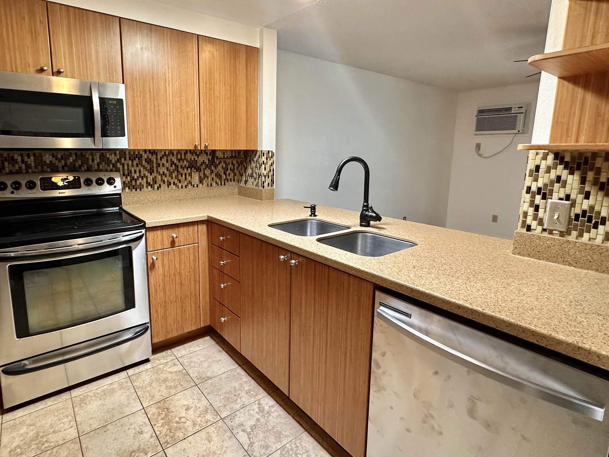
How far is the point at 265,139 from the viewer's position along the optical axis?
2.67m

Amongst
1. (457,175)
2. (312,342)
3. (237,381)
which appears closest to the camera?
(312,342)

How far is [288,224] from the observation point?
79.2 inches

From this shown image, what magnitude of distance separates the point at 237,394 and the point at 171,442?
41 cm

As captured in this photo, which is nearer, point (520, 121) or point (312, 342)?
point (312, 342)

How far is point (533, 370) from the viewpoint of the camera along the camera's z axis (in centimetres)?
91

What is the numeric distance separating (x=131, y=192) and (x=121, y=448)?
1.57 m

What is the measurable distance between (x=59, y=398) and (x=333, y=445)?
1453mm

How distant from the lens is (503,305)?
994mm

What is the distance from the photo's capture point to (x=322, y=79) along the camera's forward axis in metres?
3.55

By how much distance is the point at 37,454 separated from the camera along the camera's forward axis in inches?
54.5

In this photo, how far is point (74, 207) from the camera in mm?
1936

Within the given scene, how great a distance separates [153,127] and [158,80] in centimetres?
32

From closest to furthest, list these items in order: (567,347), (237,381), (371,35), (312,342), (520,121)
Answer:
(567,347), (312,342), (237,381), (371,35), (520,121)

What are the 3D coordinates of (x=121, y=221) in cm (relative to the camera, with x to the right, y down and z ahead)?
(-108, -4, 180)

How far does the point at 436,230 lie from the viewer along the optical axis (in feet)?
6.04

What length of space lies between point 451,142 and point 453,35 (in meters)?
3.27

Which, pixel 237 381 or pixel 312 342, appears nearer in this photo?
pixel 312 342

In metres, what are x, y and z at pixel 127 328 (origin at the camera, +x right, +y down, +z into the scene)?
(-1.08, 0.59, 1.90)

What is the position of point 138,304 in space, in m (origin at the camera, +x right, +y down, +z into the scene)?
(-1.02, 0.45, 1.92)

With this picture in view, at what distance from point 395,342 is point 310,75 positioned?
303cm

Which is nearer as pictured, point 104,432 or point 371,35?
point 104,432

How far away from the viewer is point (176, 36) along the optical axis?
2.04 meters
